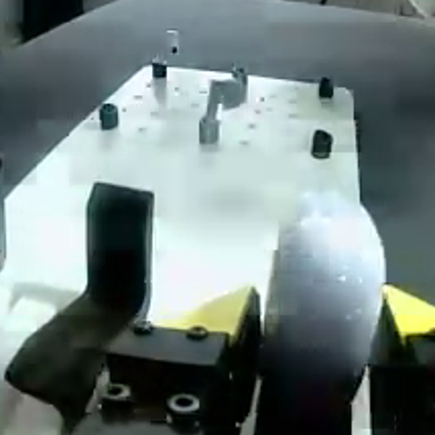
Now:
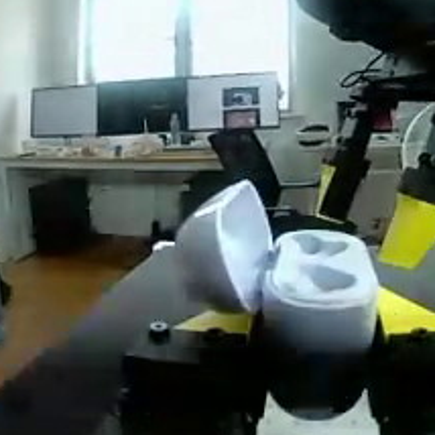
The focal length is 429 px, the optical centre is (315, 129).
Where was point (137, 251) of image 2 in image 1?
hidden
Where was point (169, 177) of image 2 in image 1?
out of view
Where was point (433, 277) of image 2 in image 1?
[406, 36]
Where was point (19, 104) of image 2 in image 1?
out of view
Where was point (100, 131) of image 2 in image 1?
out of view
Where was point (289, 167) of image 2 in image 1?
out of view
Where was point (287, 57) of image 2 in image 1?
out of view
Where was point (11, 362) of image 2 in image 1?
out of view
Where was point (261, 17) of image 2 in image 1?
out of view
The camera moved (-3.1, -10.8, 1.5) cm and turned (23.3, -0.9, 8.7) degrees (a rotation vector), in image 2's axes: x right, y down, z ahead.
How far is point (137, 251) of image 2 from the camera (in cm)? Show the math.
Match in image 1: hidden, so can't triangulate
Depth: about 266.0 cm
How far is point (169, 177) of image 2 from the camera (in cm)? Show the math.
Match in image 1: out of view, so can't triangulate
Depth: about 282.8 cm
